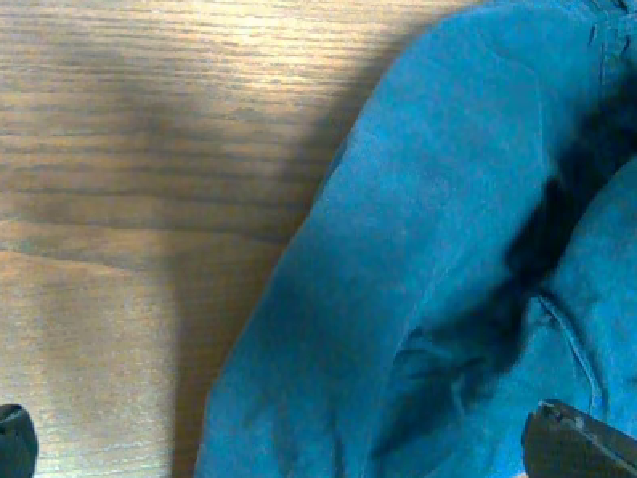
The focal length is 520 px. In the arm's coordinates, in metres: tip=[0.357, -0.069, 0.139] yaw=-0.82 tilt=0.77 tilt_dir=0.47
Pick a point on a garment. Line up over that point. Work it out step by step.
Garment: at (403, 429)
Going straight down, the gripper lands at: (215, 414)
Error right in the picture ~ 0.056 m
Error up in the picture ~ -0.004 m
Picture right, in the arm's axes = (cos(yaw), sin(yaw)) = (cos(-0.82), sin(-0.82)) = (0.682, -0.731)
Picture up, in the arm's axes = (-sin(yaw), cos(yaw)) = (0.731, 0.682)
Move = error right * picture right + error up * picture up = 0.056 * (0.682, -0.731) + (-0.004) * (0.731, 0.682) = (0.035, -0.044) m
New position = tip + move = (0.357, -0.069) + (0.035, -0.044) = (0.392, -0.113) m
Distance to move = sqrt(0.035**2 + (-0.044)**2) = 0.056 m
Lined up to begin with (within 0.02 m)? 0.056 >= 0.02, so no
